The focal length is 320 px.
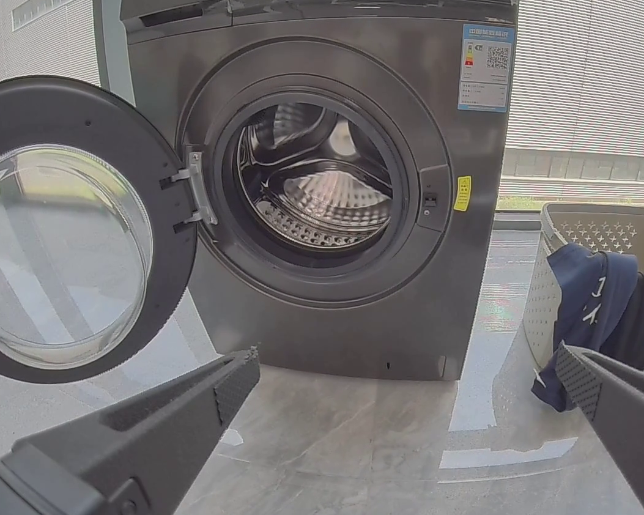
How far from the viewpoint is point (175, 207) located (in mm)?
502

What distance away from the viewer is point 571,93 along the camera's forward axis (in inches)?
33.57

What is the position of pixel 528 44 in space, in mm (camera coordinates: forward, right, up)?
(804, 714, 752)

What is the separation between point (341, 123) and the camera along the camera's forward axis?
2.030ft

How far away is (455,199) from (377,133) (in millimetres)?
147

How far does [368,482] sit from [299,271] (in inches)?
16.40

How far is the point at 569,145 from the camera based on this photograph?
3.182 ft

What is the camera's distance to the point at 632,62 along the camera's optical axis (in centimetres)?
69.3

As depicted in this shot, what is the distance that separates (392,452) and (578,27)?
1.444 metres

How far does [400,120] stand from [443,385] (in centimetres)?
59.2

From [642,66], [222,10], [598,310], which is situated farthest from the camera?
[642,66]

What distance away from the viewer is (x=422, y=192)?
1.430 feet

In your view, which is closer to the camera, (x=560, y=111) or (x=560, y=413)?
(x=560, y=413)

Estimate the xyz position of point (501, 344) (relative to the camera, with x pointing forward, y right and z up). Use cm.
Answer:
(74.1, 44.8, -24.5)

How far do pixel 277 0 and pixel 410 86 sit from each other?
0.205 metres

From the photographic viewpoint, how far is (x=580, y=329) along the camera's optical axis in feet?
1.498

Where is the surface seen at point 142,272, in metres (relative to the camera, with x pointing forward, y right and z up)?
(0.425, -0.245, -0.027)

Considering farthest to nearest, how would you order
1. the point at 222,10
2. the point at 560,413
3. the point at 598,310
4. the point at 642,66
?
the point at 642,66
the point at 560,413
the point at 598,310
the point at 222,10

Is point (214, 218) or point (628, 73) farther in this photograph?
point (628, 73)

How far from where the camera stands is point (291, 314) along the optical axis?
0.650m

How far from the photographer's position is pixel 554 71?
82.8 centimetres

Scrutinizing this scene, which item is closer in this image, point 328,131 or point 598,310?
point 598,310

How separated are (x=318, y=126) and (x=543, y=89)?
92.8cm
